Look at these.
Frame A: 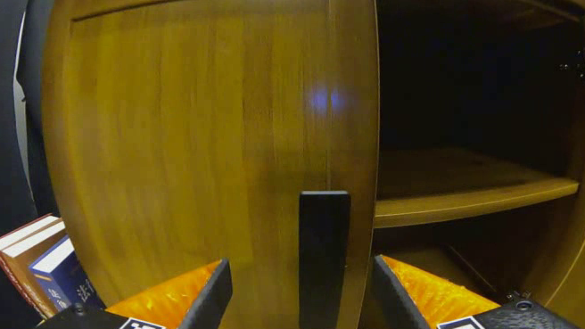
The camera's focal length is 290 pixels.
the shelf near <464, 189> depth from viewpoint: 22.6cm.
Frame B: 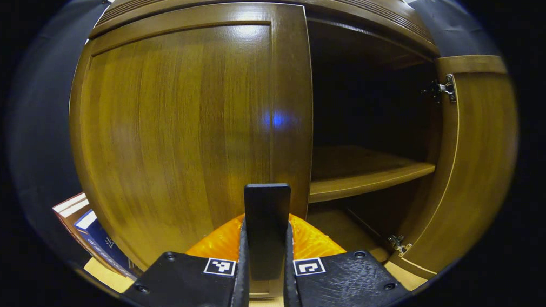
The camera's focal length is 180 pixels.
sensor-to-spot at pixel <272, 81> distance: 12.0cm.
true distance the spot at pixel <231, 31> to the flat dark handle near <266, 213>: 15.9cm.
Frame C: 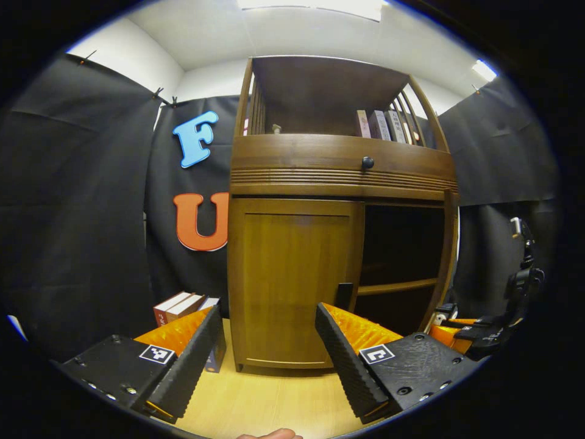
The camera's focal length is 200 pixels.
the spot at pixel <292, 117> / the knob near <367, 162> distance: 63.9cm.
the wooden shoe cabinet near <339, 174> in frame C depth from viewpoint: 36.4cm.
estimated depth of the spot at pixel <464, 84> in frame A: 43.3cm.
